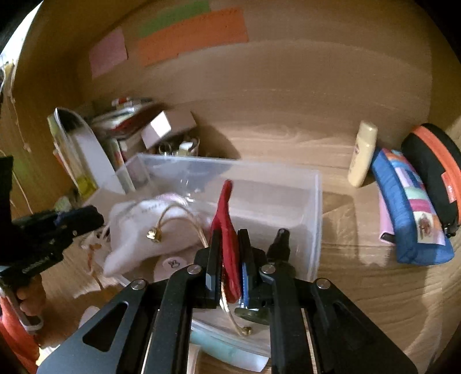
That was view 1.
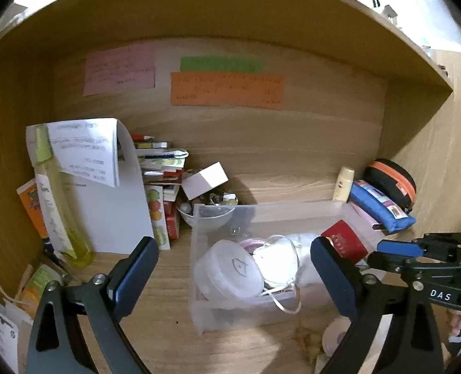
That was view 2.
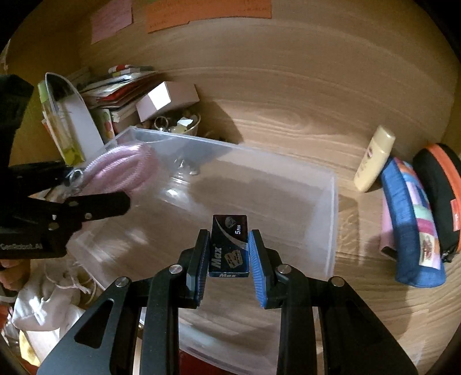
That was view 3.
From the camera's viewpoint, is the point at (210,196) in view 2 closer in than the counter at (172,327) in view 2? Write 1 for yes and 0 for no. 0
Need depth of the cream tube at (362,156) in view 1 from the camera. 7.7 in.
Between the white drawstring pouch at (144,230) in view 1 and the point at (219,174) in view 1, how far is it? 4.6 in.
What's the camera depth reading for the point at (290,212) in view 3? 7.9 in.
